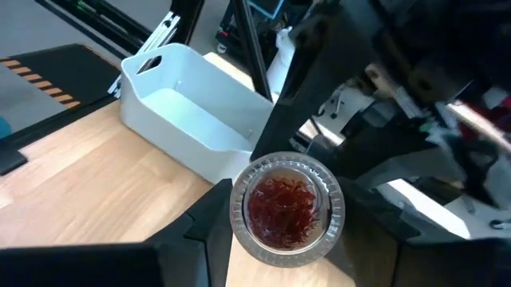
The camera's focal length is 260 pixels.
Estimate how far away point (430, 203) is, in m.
0.611
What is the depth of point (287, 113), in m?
0.122
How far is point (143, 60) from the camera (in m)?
0.327
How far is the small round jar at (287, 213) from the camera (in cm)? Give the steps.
Actual size ~ 3.7 cm
Edges: (287, 152), (287, 266)
Size in the image = 266 - 152 = 114 px
Depth = focal length * actual size / size in the image = 260 * 3.7 / 114 = 8.4 cm
